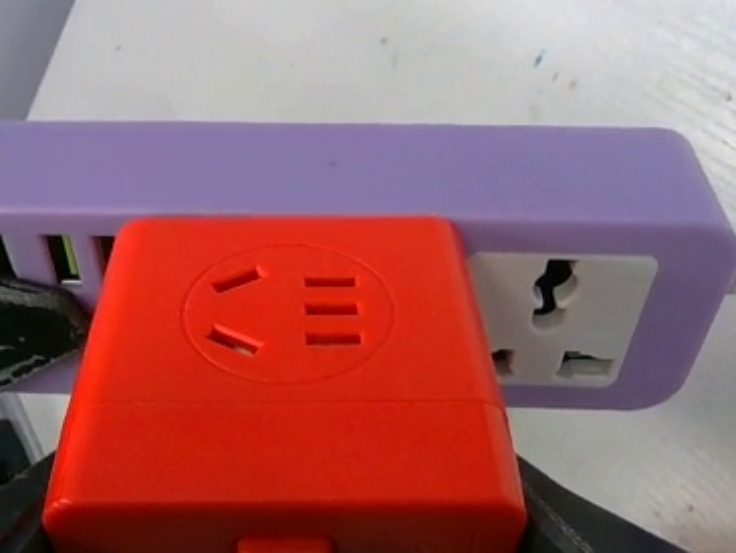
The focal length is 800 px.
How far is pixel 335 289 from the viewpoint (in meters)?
0.117

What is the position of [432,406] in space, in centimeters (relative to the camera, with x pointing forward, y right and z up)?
(10.2, 0.8, -1.7)

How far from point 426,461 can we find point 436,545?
11 mm

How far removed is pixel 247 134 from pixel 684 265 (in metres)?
0.082

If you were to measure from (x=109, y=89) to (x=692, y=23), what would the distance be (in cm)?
35.4

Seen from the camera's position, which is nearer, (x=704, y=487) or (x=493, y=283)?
(x=493, y=283)

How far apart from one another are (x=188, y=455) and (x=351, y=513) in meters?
0.021

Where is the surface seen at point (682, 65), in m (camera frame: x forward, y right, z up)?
(0.264, 0.098, 0.066)

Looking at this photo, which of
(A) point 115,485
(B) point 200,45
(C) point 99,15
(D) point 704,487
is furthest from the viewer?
(C) point 99,15

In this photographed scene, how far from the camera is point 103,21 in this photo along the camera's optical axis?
0.514m

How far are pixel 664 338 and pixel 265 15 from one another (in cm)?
30.9

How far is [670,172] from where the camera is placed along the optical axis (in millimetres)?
150

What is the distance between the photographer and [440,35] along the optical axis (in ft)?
1.084

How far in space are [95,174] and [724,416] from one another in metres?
0.190

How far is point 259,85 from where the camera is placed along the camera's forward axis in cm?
40.0

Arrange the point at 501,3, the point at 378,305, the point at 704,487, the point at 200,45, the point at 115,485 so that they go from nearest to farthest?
the point at 115,485 → the point at 378,305 → the point at 704,487 → the point at 501,3 → the point at 200,45

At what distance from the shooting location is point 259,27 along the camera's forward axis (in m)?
0.407

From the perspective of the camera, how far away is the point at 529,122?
297mm

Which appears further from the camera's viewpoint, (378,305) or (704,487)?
(704,487)

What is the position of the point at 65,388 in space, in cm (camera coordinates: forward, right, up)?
(15.7, -6.2, -2.3)

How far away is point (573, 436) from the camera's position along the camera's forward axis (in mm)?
265

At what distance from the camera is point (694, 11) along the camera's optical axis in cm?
26.5

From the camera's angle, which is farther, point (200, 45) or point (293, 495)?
point (200, 45)
